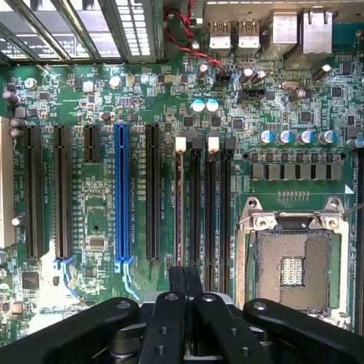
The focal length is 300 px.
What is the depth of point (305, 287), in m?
0.203
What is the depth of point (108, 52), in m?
0.188
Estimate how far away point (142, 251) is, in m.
0.206
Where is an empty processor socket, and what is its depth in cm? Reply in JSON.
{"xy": [291, 262], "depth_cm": 20.2}
